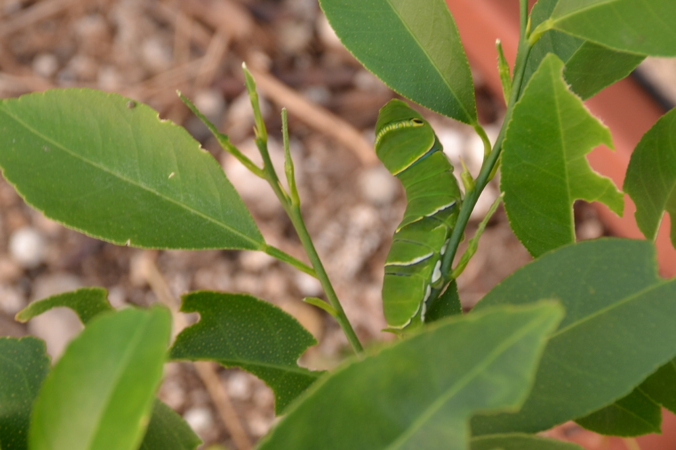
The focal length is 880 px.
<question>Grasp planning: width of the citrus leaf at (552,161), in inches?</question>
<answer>Just about 0.8 inches.</answer>
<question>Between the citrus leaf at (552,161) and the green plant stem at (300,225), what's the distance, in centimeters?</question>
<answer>Roughly 4.9 centimeters in a straight line.</answer>
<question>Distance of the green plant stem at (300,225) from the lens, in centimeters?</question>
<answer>The depth is 17.2 centimeters.</answer>
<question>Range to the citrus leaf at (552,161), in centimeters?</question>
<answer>Around 15.9 centimeters.</answer>
